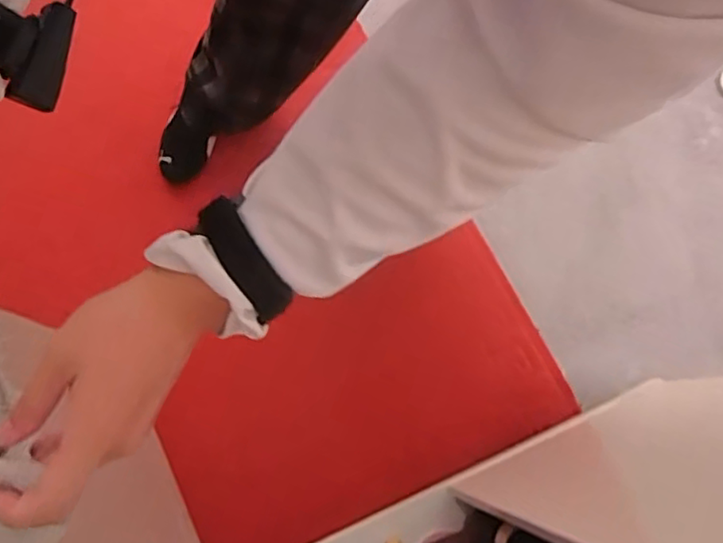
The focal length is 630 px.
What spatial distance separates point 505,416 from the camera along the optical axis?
1155 mm

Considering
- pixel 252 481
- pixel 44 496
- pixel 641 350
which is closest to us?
pixel 44 496

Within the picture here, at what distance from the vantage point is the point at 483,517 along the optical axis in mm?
969

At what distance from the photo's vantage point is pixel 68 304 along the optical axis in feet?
3.662

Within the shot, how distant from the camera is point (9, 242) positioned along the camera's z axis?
3.380 ft

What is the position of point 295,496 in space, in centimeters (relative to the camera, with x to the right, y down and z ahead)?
(-11.7, 36.4, 108.5)

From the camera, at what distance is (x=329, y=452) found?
3.741 feet

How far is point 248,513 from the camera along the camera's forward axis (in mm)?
1050

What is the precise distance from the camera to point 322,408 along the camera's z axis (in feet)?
3.874

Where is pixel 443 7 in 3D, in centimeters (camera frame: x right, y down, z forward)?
(3.7, -12.2, 28.7)

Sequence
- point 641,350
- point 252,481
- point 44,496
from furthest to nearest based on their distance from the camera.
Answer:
point 641,350
point 252,481
point 44,496

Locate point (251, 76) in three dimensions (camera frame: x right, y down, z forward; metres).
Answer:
(-0.173, -0.305, 0.943)

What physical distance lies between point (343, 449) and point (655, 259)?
67.2cm

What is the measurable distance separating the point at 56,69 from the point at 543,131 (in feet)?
0.989

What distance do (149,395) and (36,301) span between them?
895 mm

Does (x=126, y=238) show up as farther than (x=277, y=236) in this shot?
Yes

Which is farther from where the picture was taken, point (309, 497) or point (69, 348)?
point (309, 497)

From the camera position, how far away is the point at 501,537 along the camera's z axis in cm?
89.9

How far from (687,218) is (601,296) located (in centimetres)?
25.0

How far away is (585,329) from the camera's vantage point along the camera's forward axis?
1.212m

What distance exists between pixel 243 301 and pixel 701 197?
124.5 centimetres

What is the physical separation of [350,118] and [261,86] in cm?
71.2

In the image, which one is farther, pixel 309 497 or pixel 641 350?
pixel 641 350
